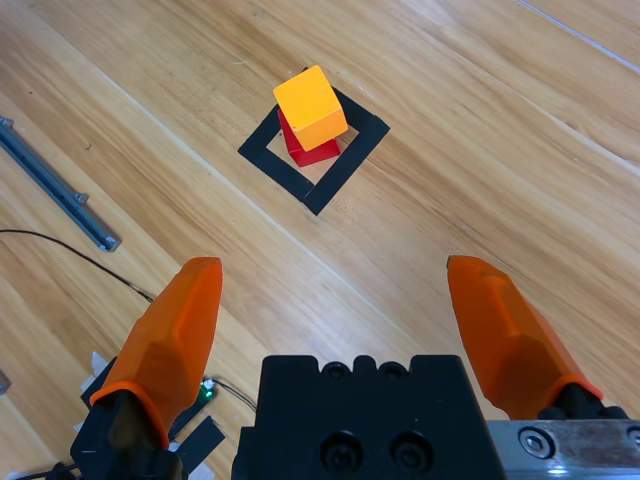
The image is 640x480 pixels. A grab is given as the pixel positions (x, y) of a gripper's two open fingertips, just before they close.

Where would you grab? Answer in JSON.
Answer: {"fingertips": [[281, 135], [349, 98]]}

